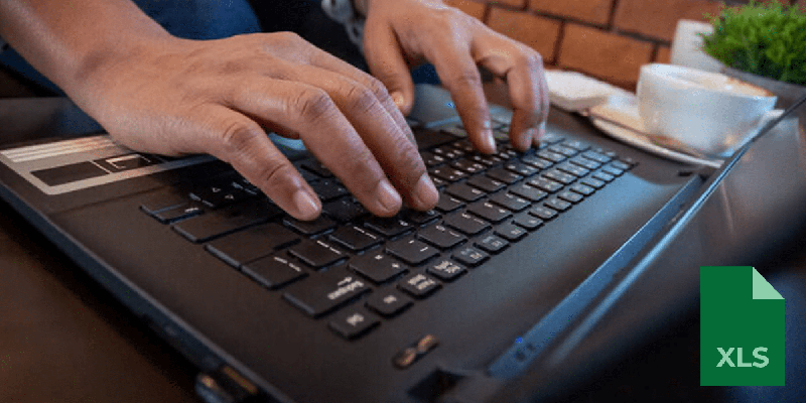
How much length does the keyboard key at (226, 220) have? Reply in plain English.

5.0 centimetres.

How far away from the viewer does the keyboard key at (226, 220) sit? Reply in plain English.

Around 35.8 centimetres.

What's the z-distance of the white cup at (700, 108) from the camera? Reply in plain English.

It's 58.5 centimetres away.

